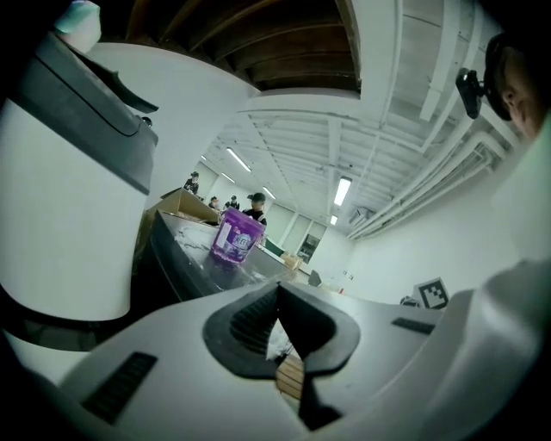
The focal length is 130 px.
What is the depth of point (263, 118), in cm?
200.5
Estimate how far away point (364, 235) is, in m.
3.718
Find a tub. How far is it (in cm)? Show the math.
Pixel: (236, 238)
Edges: (218, 228), (251, 246)
Size in pixels = sqrt((251 - 218)**2 + (246 - 228)**2) = 38 px
Real size ~ 13.3 cm
Distance = focal length * real size / size in pixels = 130 * 13.3 / 38 = 45.5 cm
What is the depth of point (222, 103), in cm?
113.5
